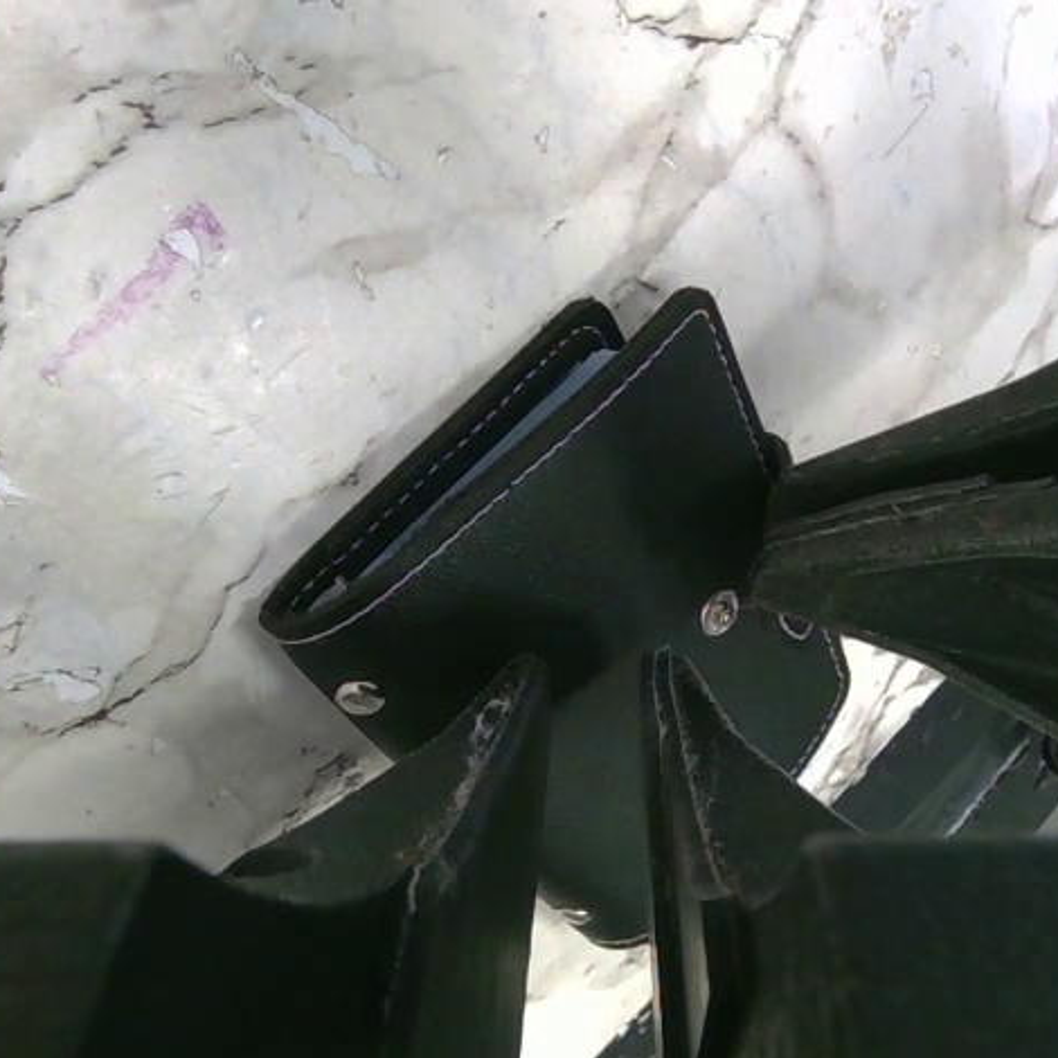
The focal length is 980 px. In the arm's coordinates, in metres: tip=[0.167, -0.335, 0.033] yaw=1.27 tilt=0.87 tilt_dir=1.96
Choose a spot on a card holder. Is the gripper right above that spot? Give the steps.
Card holder: pixel (554, 534)
Going straight down, the gripper lands at: (575, 662)
Gap right in the image ≈ -0.003 m
Gap up in the image ≈ 0.022 m
Image right, in the arm's axes = (cos(yaw), sin(yaw)) = (cos(1.27), sin(1.27)) = (0.296, 0.955)
Image up, in the arm's axes = (-sin(yaw), cos(yaw)) = (-0.955, 0.296)
Move = gap right × image right + gap up × image up = -0.003 × (0.296, 0.955) + 0.022 × (-0.955, 0.296) = (-0.022, 0.004) m
Goal = tip + move = (0.167, -0.335) + (-0.022, 0.004) = (0.145, -0.331) m
Length of the move = √((-0.022)² + 0.004²) = 0.022 m
Lined up (within 0.02 m)? 0.022 ≥ 0.02, so no
